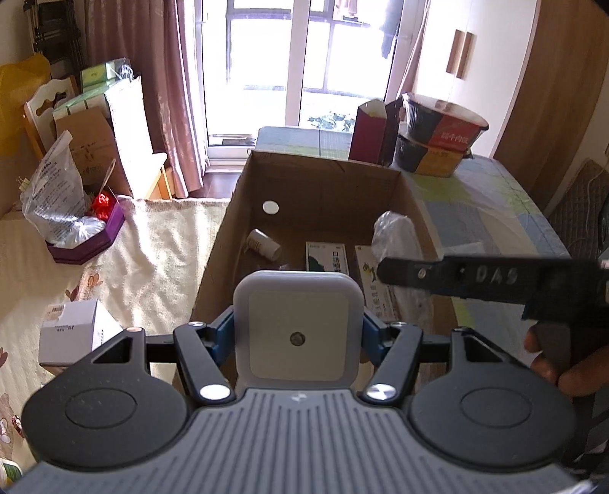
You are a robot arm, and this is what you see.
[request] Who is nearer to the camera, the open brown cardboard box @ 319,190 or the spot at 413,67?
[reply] The open brown cardboard box @ 319,190
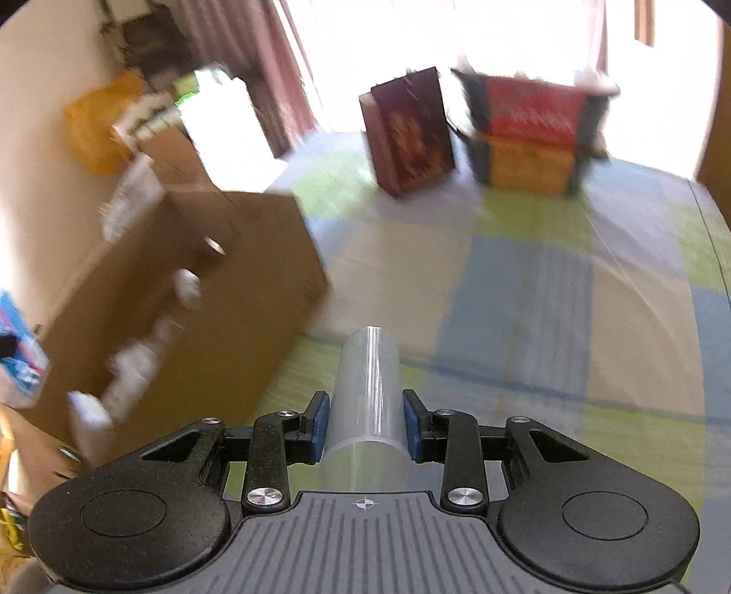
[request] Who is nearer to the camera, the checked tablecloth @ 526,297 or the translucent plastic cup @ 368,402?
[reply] The translucent plastic cup
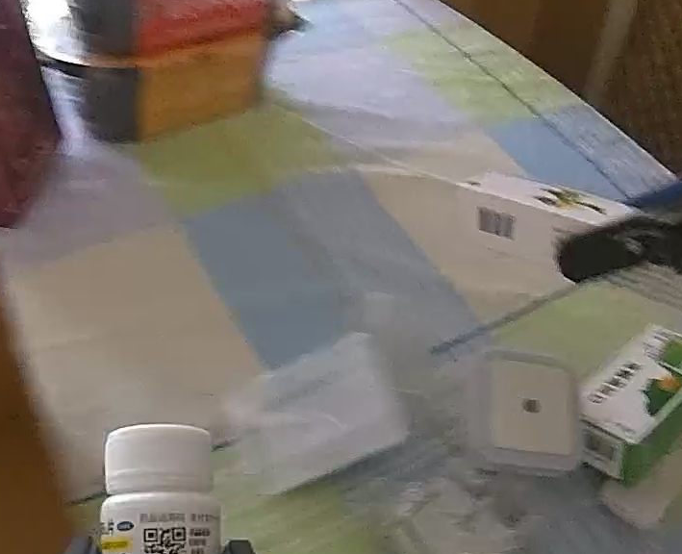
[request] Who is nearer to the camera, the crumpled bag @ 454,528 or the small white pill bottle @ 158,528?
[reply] The small white pill bottle
